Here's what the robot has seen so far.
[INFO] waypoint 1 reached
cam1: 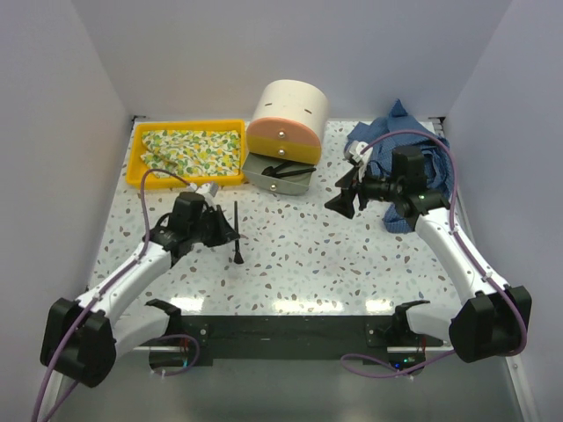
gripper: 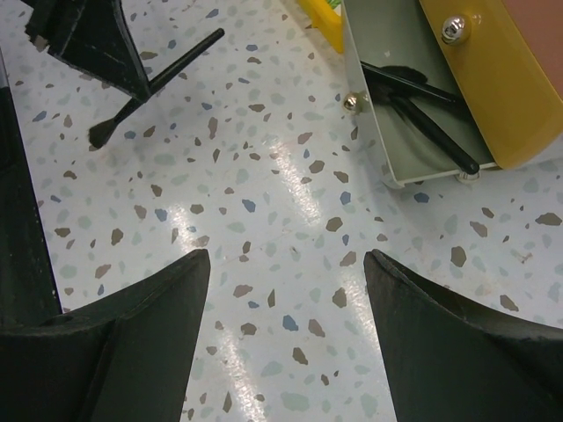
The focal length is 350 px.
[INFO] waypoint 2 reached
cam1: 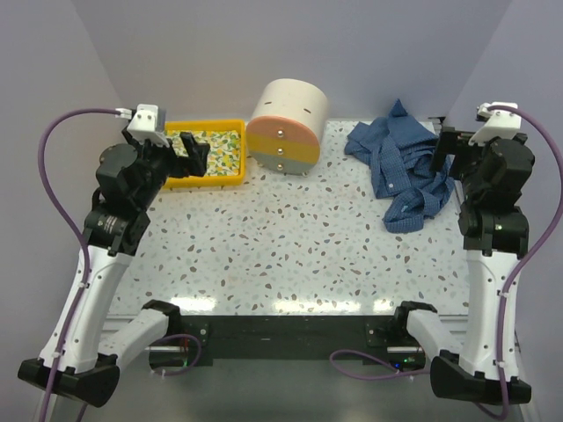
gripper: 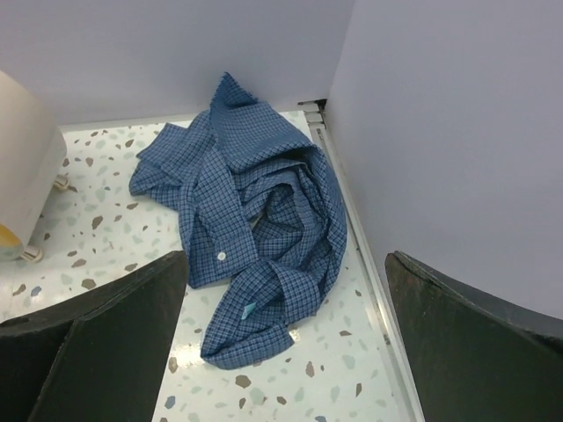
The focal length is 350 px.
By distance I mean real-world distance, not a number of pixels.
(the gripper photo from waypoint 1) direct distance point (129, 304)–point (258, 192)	31.2 centimeters
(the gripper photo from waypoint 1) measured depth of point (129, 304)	8.7 centimeters
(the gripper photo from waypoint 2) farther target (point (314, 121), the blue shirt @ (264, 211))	Point (314, 121)
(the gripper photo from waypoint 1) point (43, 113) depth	46.2 centimeters
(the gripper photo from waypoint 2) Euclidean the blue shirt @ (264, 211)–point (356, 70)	29.0 centimeters
